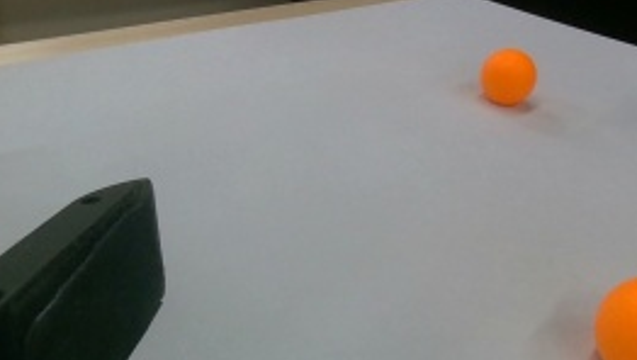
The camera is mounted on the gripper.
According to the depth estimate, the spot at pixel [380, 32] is 0.487 metres from the camera.
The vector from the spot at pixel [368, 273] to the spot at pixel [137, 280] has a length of 0.157 metres.
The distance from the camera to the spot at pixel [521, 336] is 0.200 metres.
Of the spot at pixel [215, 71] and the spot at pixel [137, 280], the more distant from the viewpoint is the spot at pixel [215, 71].
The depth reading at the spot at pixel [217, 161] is 0.291 metres.
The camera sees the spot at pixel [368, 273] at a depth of 0.224 metres.
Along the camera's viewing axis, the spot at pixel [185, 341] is 0.190 metres out.
